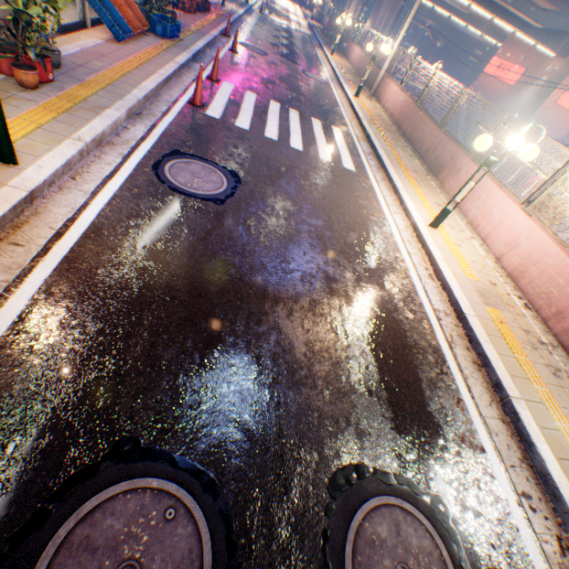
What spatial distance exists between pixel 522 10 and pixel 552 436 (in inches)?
1325

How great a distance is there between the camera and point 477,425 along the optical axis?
3640mm

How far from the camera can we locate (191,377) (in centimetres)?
277

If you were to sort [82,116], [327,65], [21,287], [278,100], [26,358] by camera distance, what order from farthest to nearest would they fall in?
[327,65] → [278,100] → [82,116] → [21,287] → [26,358]

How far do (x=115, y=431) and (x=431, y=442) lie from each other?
124 inches

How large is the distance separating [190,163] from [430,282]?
16.1 feet

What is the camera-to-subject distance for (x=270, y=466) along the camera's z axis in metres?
2.52

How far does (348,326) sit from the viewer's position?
3.97 m

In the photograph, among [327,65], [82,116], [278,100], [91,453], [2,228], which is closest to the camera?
[91,453]

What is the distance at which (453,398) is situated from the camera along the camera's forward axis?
12.4 feet

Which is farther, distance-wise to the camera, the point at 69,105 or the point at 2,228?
the point at 69,105

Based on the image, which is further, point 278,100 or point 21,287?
point 278,100

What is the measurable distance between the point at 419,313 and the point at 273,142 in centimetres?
536

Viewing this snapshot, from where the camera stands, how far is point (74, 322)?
2712mm

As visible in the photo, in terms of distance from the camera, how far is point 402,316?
14.9 ft

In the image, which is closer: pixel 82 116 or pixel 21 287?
pixel 21 287

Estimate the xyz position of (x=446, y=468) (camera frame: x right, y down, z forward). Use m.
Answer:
(1.71, 1.94, 3.10)

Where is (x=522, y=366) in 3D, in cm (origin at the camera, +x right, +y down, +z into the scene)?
(356, 122, 441)

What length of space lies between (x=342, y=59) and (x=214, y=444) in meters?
28.2

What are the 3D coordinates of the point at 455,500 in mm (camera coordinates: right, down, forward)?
(1682, 2132, 2904)

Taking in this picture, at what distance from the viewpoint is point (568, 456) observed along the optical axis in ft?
11.6

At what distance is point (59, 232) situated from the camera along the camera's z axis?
330 cm

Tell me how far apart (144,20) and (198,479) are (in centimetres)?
1178
